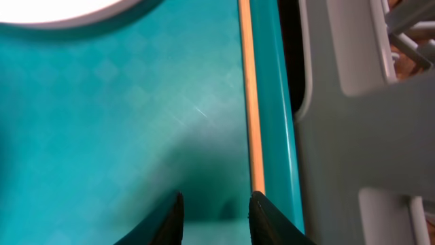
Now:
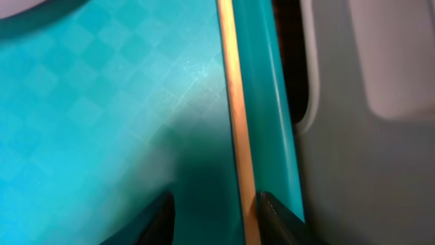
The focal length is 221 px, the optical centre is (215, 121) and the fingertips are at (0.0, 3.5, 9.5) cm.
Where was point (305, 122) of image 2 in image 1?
[302, 110]
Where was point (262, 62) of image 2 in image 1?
[272, 68]
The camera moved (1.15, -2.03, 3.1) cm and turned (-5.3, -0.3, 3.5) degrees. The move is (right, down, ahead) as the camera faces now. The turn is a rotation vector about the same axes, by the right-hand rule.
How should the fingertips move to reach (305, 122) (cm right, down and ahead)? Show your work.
In image 1: (302, 110)
Lens distortion: small
With the camera's turn undone = (302, 110) rotated by (5.3, 0.3, -3.5) degrees = (303, 84)
Parallax in y = 84 - 122 = -38 px
Pixels from centre = 84 - 121 = -37 px
Depth = (focal length · move down - pixels from centre · move ahead) / parallax = (221 · (-2.03) - (-37) · 3.1) / (-38) = (-448.63 - (-114.7)) / (-38) = -333.93 / (-38) = 8.8 cm
Right of the camera = (x - centre x) · depth / focal length = (305 - 215) · 8.8 / 221 = 3.6 cm
Down from the camera = (y - centre y) · depth / focal length = (122 - 121) · 8.8 / 221 = 0.0 cm
From the fingertips = (right, down, depth) - fingertips = (3.6, 0.0, 8.8) - (0.0, 3.5, 9.5) = (3.6, -3.5, -0.7) cm
Between the fingers? no
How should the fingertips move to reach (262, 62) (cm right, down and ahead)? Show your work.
In image 1: (272, 68)
Lens distortion: small
With the camera's turn undone = (272, 68) rotated by (5.3, 0.3, -3.5) degrees = (271, 42)
Parallax in y = 42 - 62 = -20 px
Pixels from centre = 42 - 121 = -79 px
Depth = (focal length · move down - pixels from centre · move ahead) / parallax = (221 · (-2.03) - (-79) · 3.1) / (-20) = (-448.63 - (-244.9)) / (-20) = -203.73 / (-20) = 10.2 cm
Right of the camera = (x - centre x) · depth / focal length = (262 - 215) · 10.2 / 221 = 2.2 cm
Down from the camera = (y - centre y) · depth / focal length = (62 - 121) · 10.2 / 221 = -2.7 cm
From the fingertips = (right, down, depth) - fingertips = (2.2, -2.7, 10.2) - (0.0, 3.5, 9.5) = (2.2, -6.2, 0.7) cm
Between the fingers? no
